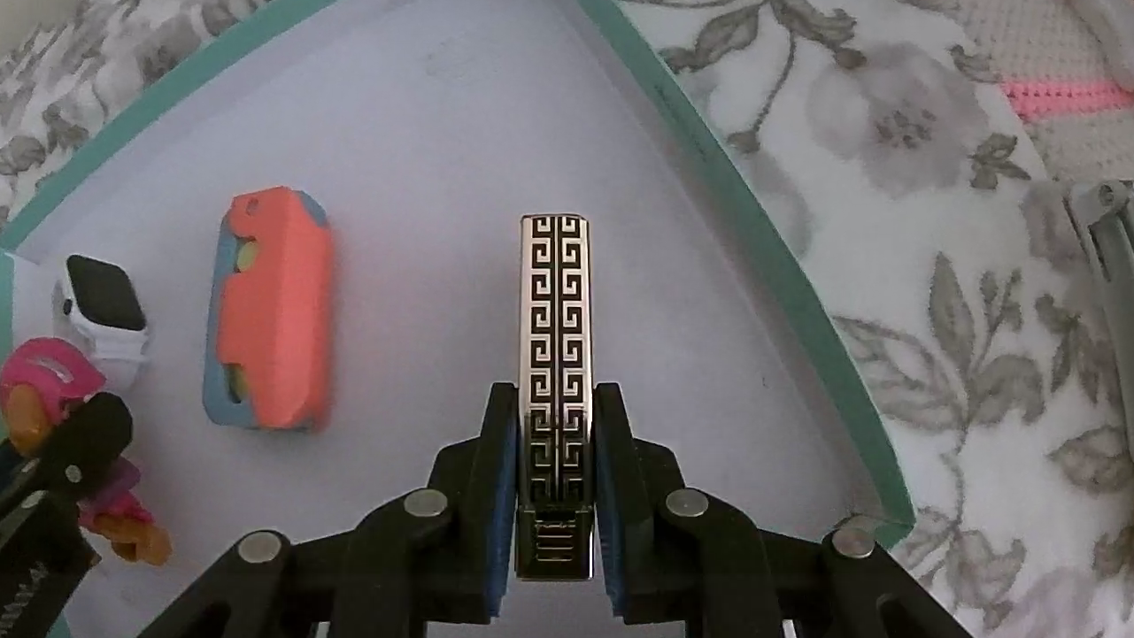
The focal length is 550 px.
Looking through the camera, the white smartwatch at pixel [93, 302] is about 5.6 inches away.
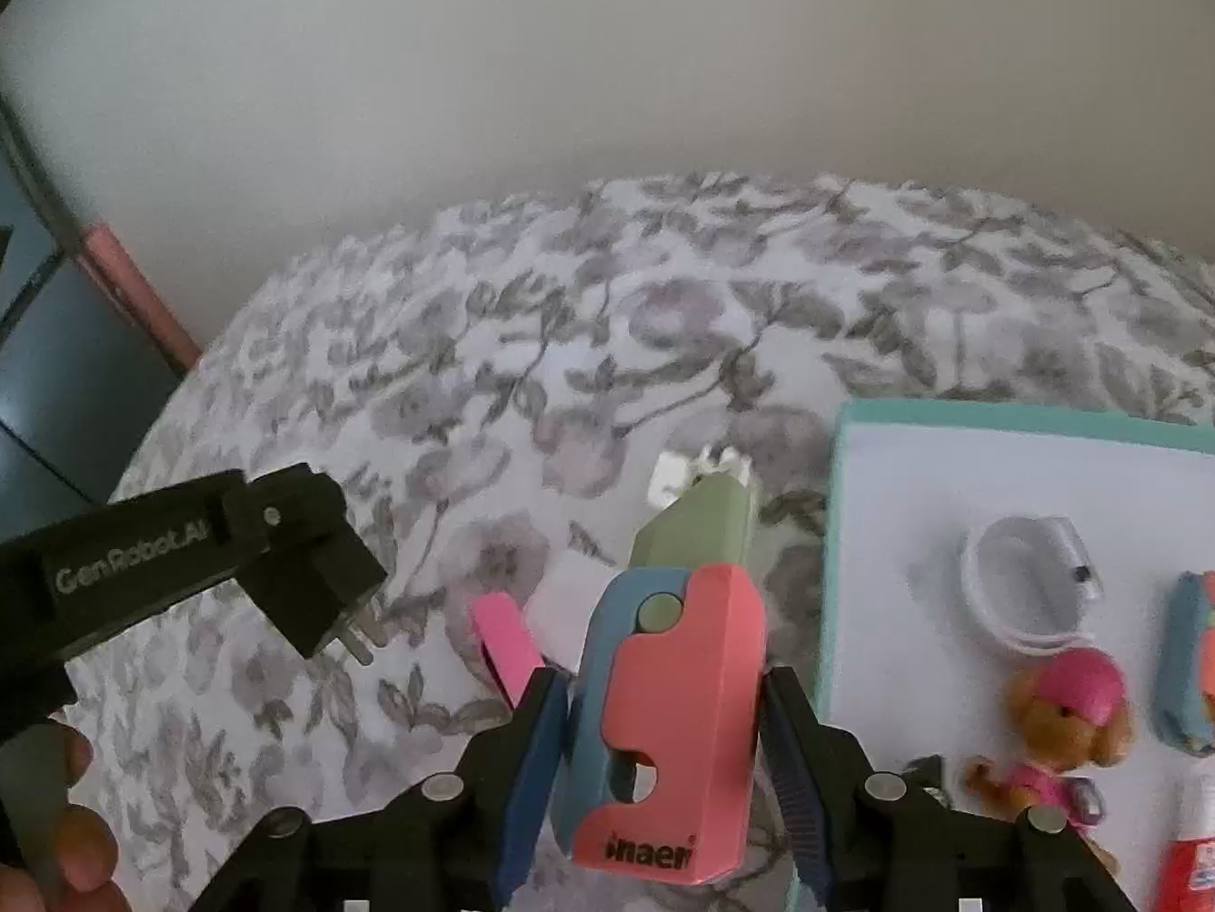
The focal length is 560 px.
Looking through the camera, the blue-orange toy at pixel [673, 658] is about 4.4 inches away.
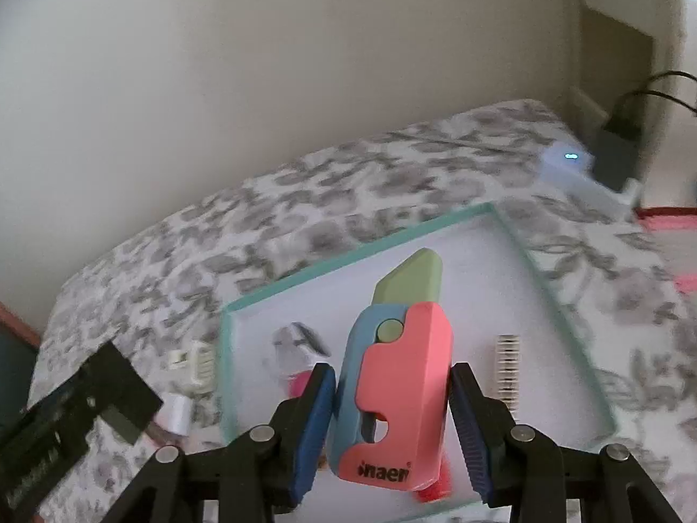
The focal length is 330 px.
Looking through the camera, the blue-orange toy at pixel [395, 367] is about 4.3 inches away.
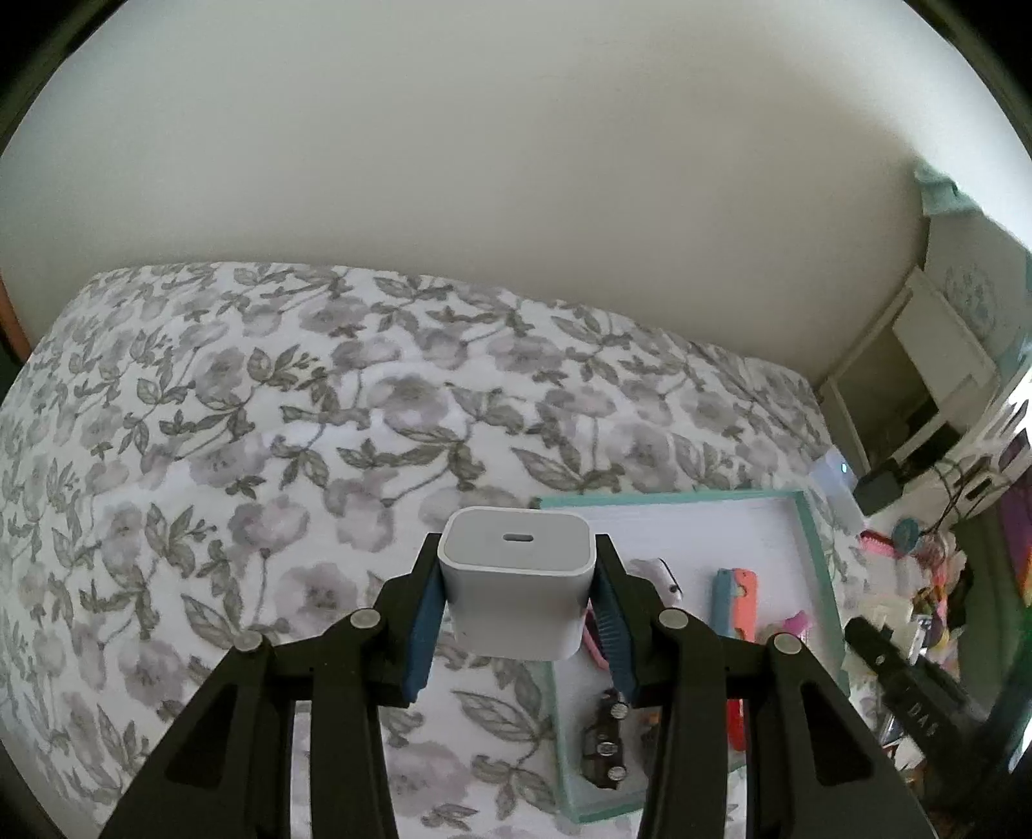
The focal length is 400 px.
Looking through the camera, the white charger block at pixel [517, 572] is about 3.9 inches away.
